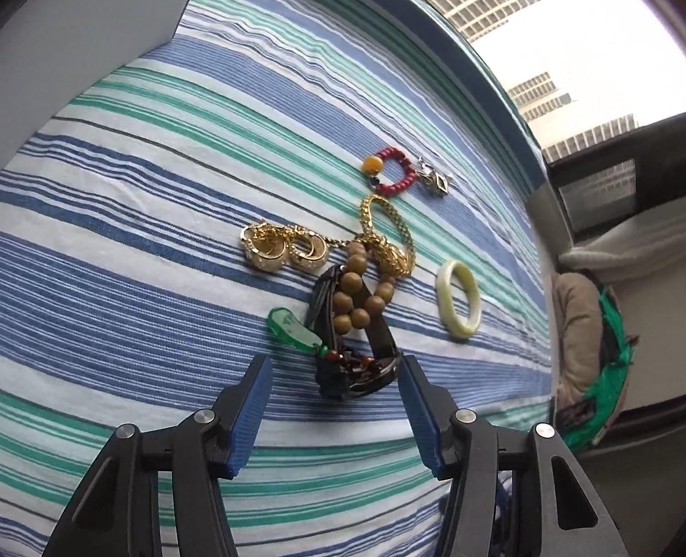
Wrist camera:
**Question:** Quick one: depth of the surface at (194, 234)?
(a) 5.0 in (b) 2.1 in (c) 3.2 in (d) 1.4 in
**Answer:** a

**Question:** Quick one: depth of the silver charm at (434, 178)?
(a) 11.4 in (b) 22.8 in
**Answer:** a

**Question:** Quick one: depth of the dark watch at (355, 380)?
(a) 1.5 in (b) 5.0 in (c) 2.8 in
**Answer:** b

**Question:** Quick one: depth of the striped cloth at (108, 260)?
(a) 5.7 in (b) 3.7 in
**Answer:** b

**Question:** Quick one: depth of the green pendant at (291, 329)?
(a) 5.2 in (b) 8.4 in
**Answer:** a

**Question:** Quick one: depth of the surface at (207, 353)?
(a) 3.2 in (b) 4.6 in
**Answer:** b

